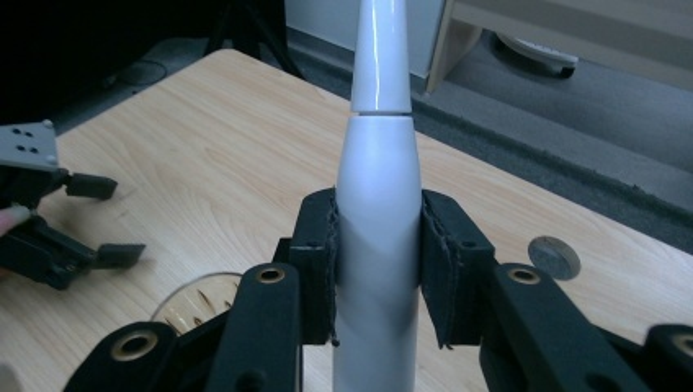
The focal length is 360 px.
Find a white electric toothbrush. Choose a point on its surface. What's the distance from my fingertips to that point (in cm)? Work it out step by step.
Where the fingertips would meet: at (374, 216), depth ≈ 11.2 cm
White electric toothbrush: at (378, 182), depth ≈ 8.8 cm
Forward = object depth - fingertip depth = 8.8 - 11.2 = -2.4 cm
Right of the fingertips ≈ -0.1 cm
Down from the fingertips ≈ -1.0 cm
Total distance = sqrt(forward^2 + right^2 + down^2) = sqrt((-2.4)^2 + (-0.1)^2 + (-1.0)^2) = 2.6 cm
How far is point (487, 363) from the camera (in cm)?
7.1
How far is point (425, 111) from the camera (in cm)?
148.0
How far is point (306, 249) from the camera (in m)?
0.074
